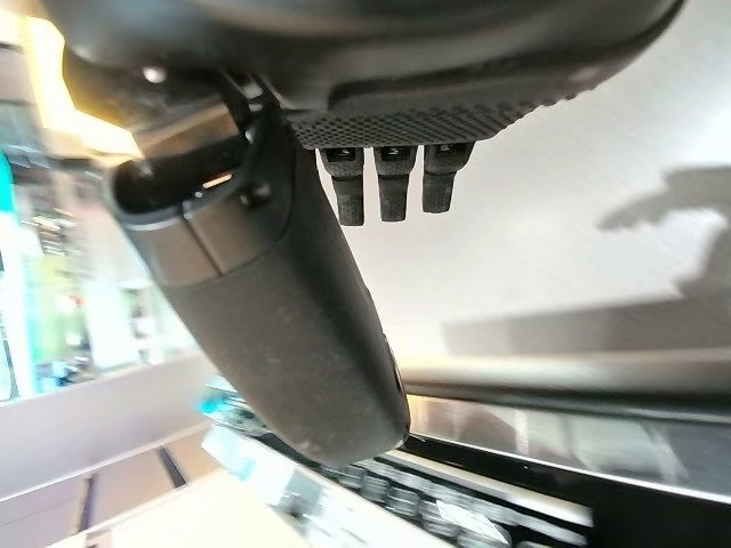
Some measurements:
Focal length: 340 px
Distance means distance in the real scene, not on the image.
> Straight-line distance, pixel 608,160 to pixel 320,168?
0.194 meters
> Quick one: depth of pixel 320,168?
0.279 meters
> What's the as-the-crow-flies distance from pixel 607,109 to pixel 330,209?
0.199 meters
